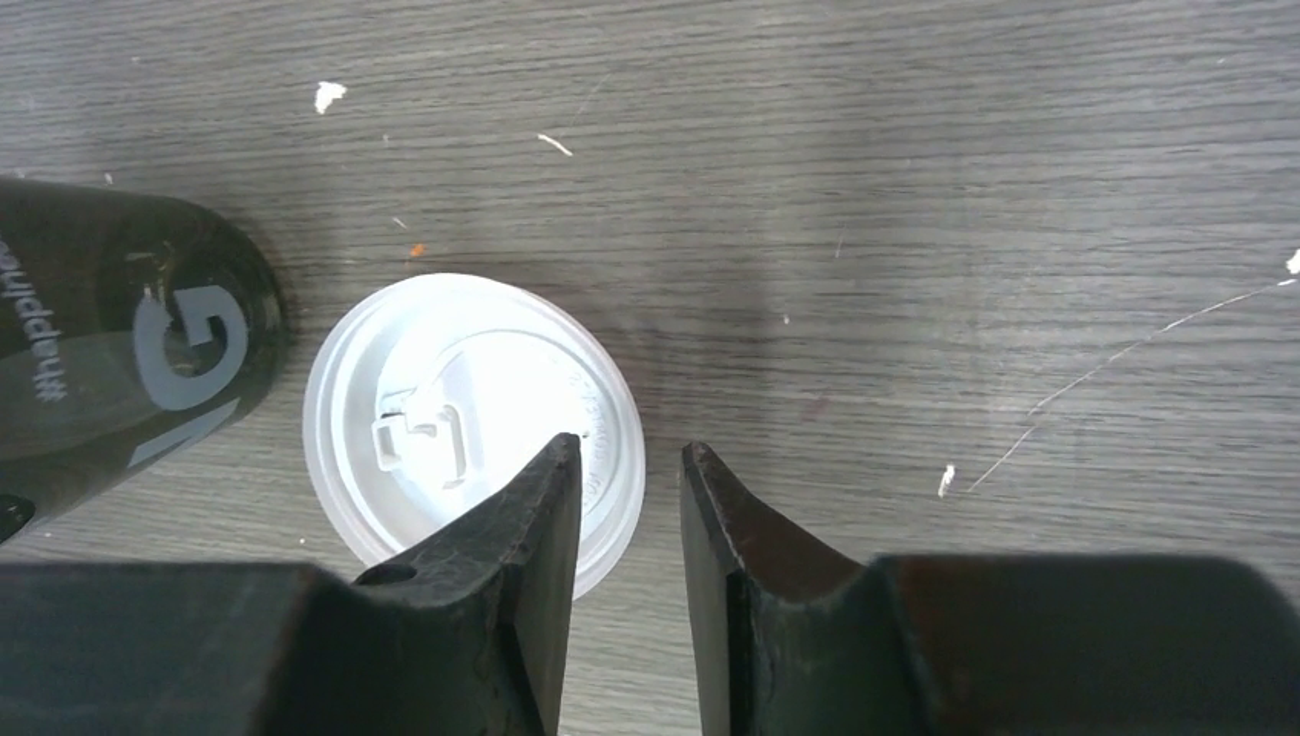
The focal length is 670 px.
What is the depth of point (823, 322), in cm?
15.7
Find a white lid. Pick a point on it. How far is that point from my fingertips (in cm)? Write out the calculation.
Where the fingertips would meet: pixel (628, 457), depth ≈ 14.9 cm
White lid: pixel (457, 371), depth ≈ 17.8 cm
Forward = object depth − fingertip depth = 17.8 − 14.9 = 2.9 cm
Right of the fingertips ≈ -4.7 cm
Down from the fingertips ≈ -1.9 cm
Distance = √(forward² + right² + down²) = √(2.9² + (-4.7)² + (-1.9)²) = 5.8 cm
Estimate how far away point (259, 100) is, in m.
0.180
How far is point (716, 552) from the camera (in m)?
0.085
